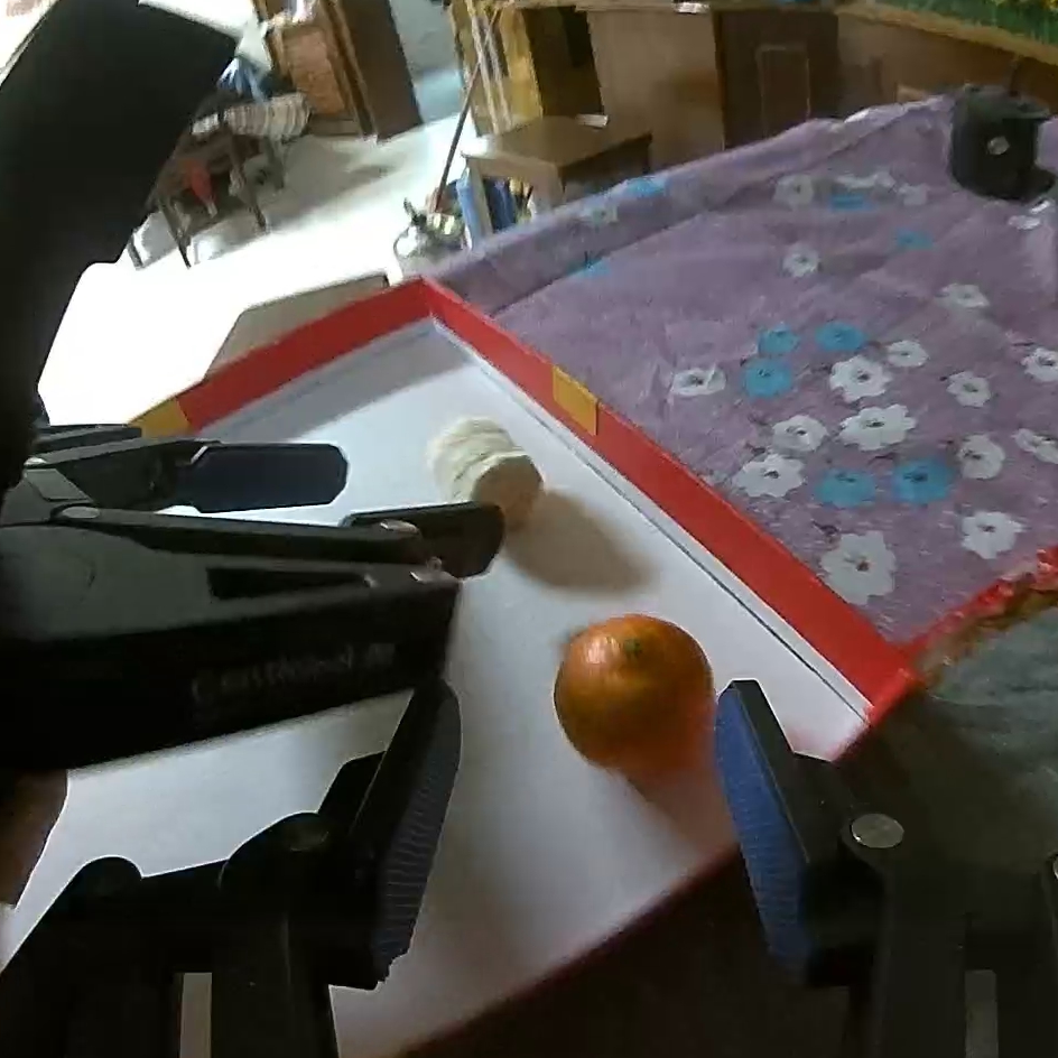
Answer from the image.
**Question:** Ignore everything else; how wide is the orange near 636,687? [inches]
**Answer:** 1.3 in

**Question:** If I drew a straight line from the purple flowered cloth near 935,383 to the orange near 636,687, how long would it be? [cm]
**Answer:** 17.9 cm

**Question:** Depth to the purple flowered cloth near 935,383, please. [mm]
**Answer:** 231 mm

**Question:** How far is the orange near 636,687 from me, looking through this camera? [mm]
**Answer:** 132 mm

